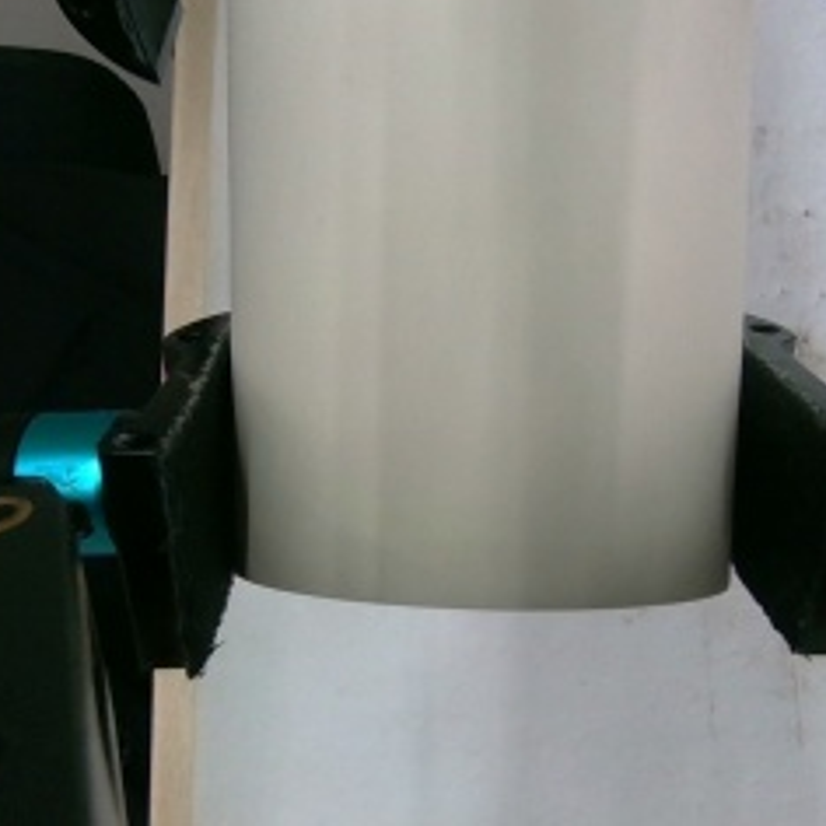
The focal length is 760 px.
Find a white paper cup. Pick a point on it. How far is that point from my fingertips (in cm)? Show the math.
Where the fingertips would meet: pixel (469, 449), depth ~ 11.2 cm
White paper cup: pixel (481, 285), depth ~ 7.6 cm
Ahead = object depth - fingertip depth = 7.6 - 11.2 = -3.6 cm
Right of the fingertips ~ -0.2 cm
Down from the fingertips ~ -1.8 cm
Total distance = sqrt(ahead**2 + right**2 + down**2) = sqrt((-3.6)**2 + (-0.2)**2 + (-1.8)**2) = 4.0 cm
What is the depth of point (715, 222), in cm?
8.2
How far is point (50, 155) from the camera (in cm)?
44.9
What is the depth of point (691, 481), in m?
0.083
